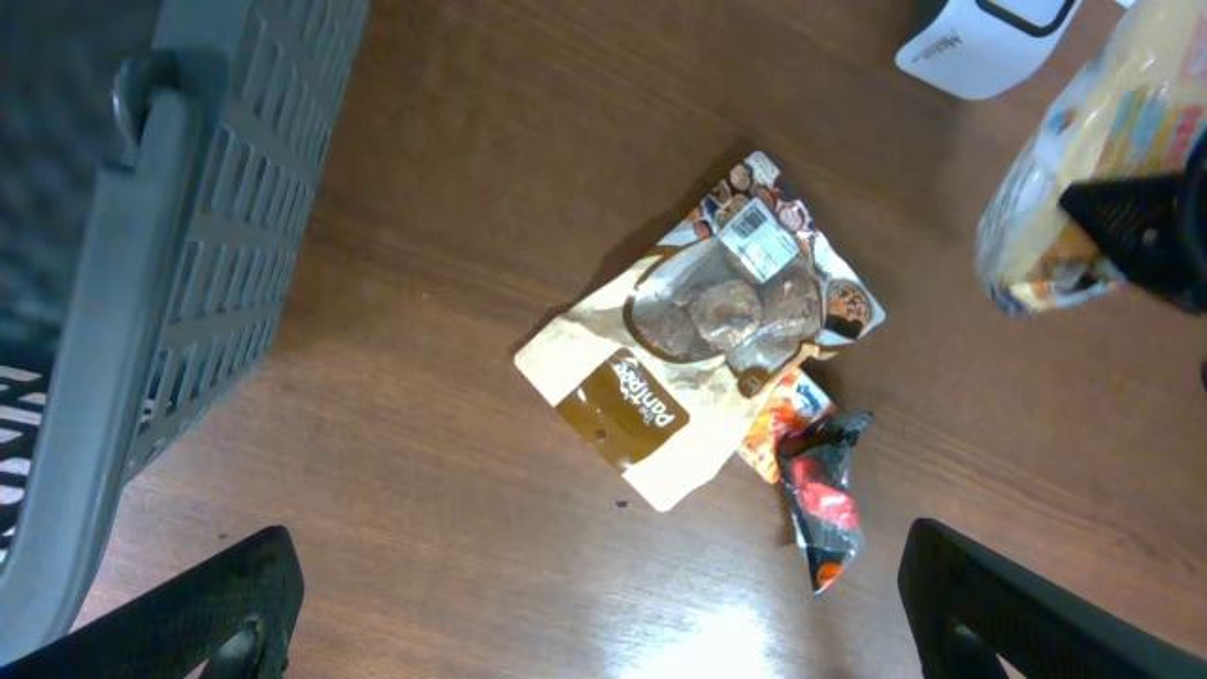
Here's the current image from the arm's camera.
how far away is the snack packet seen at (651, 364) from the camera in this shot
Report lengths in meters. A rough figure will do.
0.42 m
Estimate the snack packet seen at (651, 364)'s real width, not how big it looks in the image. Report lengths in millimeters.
133 mm
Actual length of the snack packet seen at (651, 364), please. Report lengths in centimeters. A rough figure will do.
22 cm
